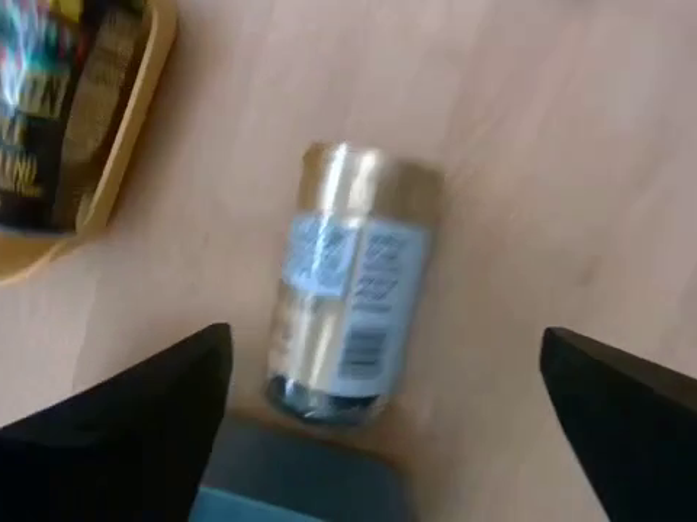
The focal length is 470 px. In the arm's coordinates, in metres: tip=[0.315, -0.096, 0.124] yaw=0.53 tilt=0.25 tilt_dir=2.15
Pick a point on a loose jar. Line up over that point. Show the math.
Loose jar: at (343, 283)
Going straight down, the gripper lands at: (361, 297)
Error right in the image ≈ -0.007 m
Error up in the image ≈ 0.006 m
Image right, in the arm's axes = (cos(yaw), sin(yaw)) = (cos(0.53), sin(0.53)) = (0.863, 0.506)
Image up, in the arm's axes = (-sin(yaw), cos(yaw)) = (-0.506, 0.863)
Move = error right × image right + error up × image up = -0.007 × (0.863, 0.506) + 0.006 × (-0.506, 0.863) = (-0.009, 0.002) m
New position = tip + move = (0.315, -0.096) + (-0.009, 0.002) = (0.306, -0.094) m
Distance to move = √((-0.009)² + 0.002²) = 0.009 m
Lined up before the move (within 0.02 m)? 0.009 < 0.02, so yes
